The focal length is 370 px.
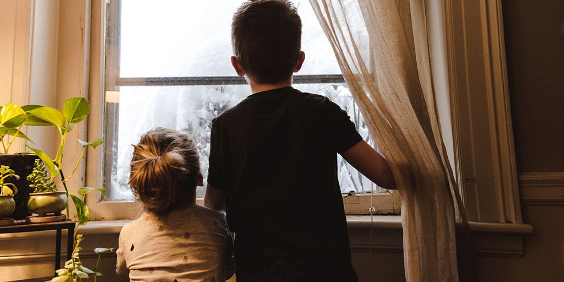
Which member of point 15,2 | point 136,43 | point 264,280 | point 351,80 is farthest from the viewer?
point 136,43

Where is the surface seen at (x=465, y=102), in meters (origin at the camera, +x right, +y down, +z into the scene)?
(0.54, -0.11, 1.08)

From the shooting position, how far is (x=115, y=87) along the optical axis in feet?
4.41

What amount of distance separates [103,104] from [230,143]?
2.24 feet

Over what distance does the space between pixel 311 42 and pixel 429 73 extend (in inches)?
18.8

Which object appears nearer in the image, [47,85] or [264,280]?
[264,280]

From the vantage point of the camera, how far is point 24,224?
36.6 inches

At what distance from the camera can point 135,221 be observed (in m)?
0.96

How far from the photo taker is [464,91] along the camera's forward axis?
1.09 metres

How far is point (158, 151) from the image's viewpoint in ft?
2.97

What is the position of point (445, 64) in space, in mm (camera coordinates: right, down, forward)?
(503, -238, 1142)

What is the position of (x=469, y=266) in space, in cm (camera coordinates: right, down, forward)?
(49, 33, 96)

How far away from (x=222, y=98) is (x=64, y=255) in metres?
0.71

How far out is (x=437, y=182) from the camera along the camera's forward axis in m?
0.94

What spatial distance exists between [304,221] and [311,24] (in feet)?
2.65

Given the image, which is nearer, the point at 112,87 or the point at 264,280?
the point at 264,280

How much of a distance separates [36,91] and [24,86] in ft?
0.15

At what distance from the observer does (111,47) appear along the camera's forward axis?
4.46 feet

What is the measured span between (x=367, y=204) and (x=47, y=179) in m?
0.98

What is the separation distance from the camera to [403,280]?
3.63 feet

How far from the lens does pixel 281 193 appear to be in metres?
0.83

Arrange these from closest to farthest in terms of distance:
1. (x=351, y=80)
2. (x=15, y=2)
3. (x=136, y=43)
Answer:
(x=351, y=80) → (x=15, y=2) → (x=136, y=43)

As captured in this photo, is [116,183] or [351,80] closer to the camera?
[351,80]
